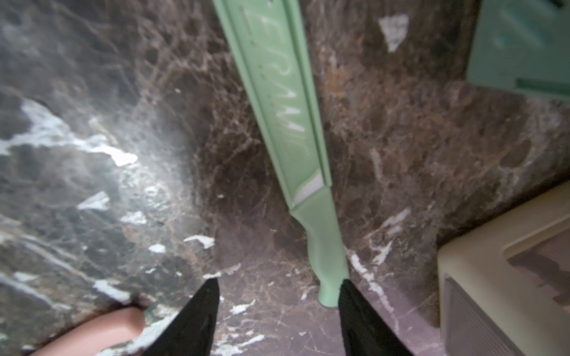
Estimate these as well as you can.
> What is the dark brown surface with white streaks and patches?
It is a marble-patterned tabletop or counter.
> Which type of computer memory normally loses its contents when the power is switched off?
RAM
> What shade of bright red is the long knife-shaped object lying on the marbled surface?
It isn't red; the long knife-shaped object is pale green.
> Determine whether the surface at (369,156) is positioned farther from the camera than the surface at (226,85). True or false?
True.
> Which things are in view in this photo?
A green knife-like object in a matching sheath, a teal object, a cream-coloured object, a pinkish rounded object, and two dark gripper fingertips are in view on a marbled surface.
> What's the depth of the surface at (123,228) in this frame? Reply in plain English.
The distance between the lens and the surface at (123,228) is 7.7 cm.
